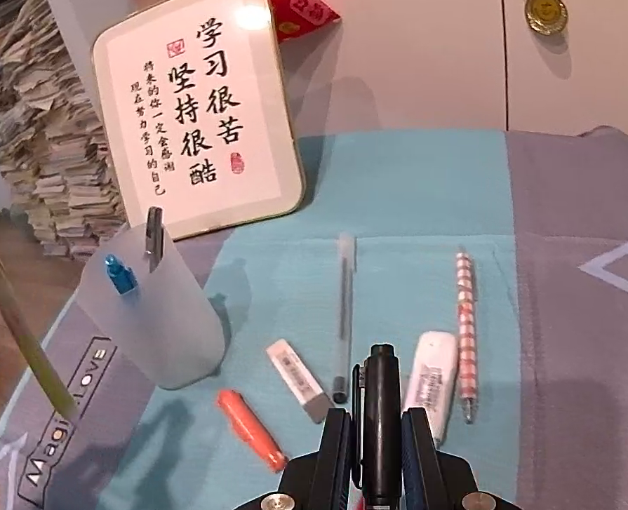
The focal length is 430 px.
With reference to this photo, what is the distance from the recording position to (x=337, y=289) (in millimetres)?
321

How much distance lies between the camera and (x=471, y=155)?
1.342ft

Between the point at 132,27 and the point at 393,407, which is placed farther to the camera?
the point at 132,27

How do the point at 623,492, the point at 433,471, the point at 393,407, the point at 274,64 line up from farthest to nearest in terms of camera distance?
the point at 274,64 → the point at 623,492 → the point at 393,407 → the point at 433,471

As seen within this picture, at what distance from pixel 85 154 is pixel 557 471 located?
1.243m

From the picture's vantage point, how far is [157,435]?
0.266 metres

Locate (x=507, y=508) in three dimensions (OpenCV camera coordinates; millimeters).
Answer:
(36, 48, 66)

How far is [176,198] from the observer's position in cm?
41.5

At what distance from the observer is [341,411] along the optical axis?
11.3 cm

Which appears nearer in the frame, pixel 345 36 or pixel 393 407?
pixel 393 407

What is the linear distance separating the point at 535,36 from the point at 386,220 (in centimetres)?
37.8

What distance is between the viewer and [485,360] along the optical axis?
0.243m

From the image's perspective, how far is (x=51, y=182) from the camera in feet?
4.113

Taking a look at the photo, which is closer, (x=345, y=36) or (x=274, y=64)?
(x=274, y=64)

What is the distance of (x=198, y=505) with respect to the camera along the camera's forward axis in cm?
22.0

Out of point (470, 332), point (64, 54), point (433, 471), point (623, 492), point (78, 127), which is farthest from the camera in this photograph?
point (78, 127)

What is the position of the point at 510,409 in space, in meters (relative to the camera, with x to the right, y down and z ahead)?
(0.110, 0.086, 0.214)

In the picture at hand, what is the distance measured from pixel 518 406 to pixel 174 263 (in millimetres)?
223

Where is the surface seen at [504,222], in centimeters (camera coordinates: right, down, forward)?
(15.3, -3.0, 32.6)

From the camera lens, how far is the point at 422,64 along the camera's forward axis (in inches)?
22.89

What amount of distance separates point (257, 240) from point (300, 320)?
112mm

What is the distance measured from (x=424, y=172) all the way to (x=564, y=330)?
8.44 inches

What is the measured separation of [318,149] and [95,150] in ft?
2.724
